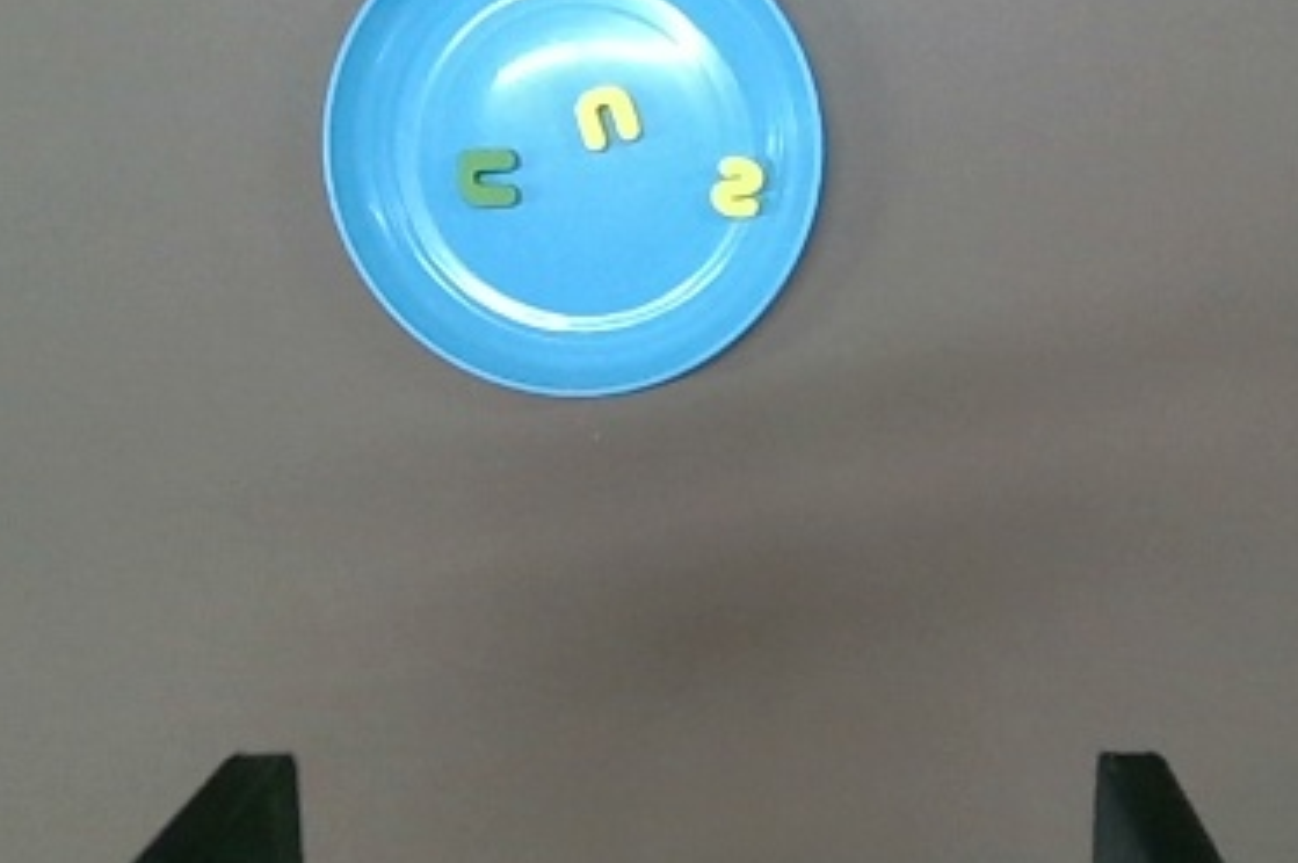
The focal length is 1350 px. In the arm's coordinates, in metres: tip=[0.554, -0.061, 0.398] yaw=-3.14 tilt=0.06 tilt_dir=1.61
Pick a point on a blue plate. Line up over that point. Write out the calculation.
Blue plate: at (572, 99)
Spot straight below the gripper: (759, 287)
Offset right in the image ≈ -0.075 m
Offset up in the image ≈ 0.077 m
Image right, in the arm's axes = (cos(yaw), sin(yaw)) = (cos(-3.14), sin(-3.14)) = (-1.000, -0.002)
Image up, in the arm's axes = (-sin(yaw), cos(yaw)) = (0.002, -1.000)
Move = offset right × image right + offset up × image up = -0.075 × (-1.000, -0.002) + 0.077 × (0.002, -1.000) = (0.075, -0.077) m
New position = tip + move = (0.554, -0.061) + (0.075, -0.077) = (0.629, -0.138) m
Distance to move = √(0.075² + (-0.077)²) = 0.107 m
Lined up to begin with (within 0.02 m)? 0.107 ≥ 0.02, so no
